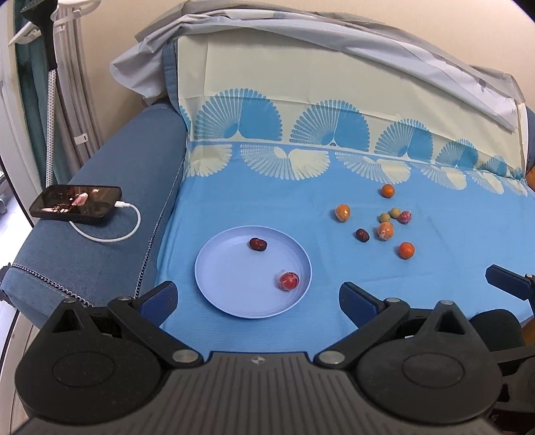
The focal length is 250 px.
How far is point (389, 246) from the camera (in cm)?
49.7
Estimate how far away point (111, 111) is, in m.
0.85
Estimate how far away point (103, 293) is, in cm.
26.6
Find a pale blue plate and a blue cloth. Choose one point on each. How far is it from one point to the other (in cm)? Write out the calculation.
Pale blue plate: pixel (236, 278), depth ≈ 42.8 cm
Blue cloth: pixel (470, 228), depth ≈ 53.4 cm
Difference across the image ≈ 66.3 cm
Depth difference = 53.4 − 42.8 = 10.6 cm
Distance = √(difference across the image² + depth difference²) = √(66.3² + 10.6²) = 67.1 cm
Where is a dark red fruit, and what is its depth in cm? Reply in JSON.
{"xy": [257, 243], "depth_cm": 47.2}
